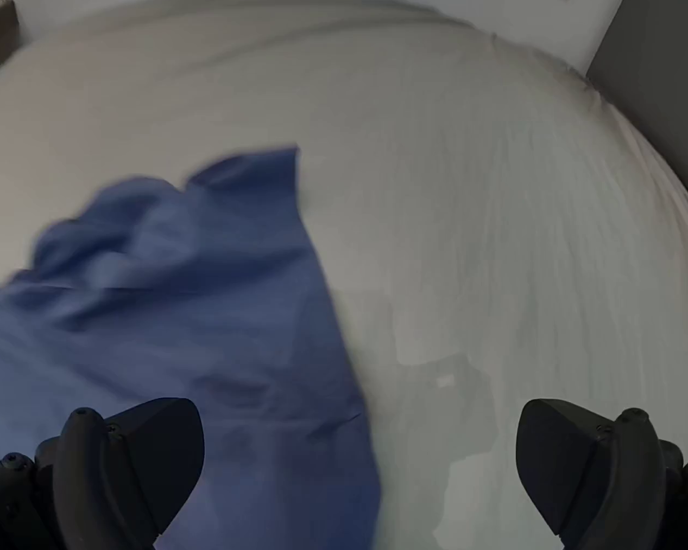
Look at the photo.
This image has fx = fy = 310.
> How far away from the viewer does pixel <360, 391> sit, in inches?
It's 6.2 inches away.
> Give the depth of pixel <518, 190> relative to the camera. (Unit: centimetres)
Close to 26.0 centimetres.
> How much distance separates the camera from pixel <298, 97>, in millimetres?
Its depth is about 291 millimetres.
